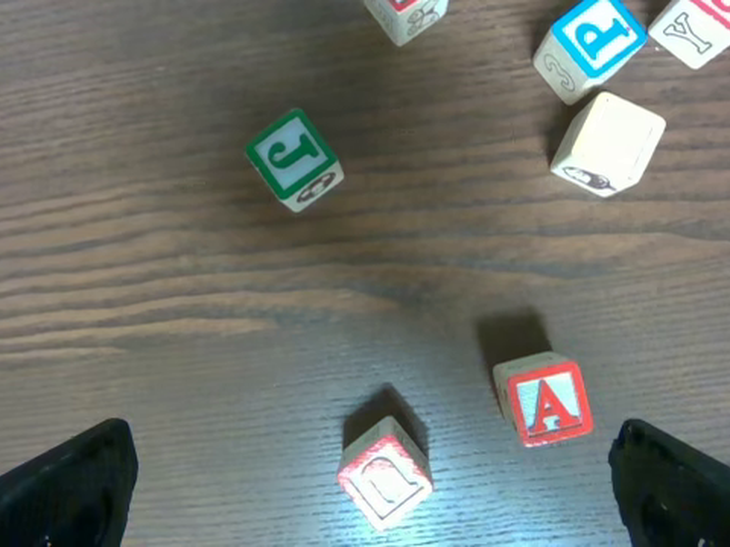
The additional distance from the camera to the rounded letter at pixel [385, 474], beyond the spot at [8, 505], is 13.4 centimetres.
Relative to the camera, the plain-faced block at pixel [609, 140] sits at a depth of 20.0 centimetres.
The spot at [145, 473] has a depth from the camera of 23.6 centimetres.
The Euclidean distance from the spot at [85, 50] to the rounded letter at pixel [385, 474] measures 24.7 centimetres.
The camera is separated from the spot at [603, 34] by 20.2 centimetres.
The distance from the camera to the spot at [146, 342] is 23.8 centimetres.
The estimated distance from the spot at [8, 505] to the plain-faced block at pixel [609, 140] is 21.7 centimetres.
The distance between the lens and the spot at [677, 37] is 21.8 centimetres.
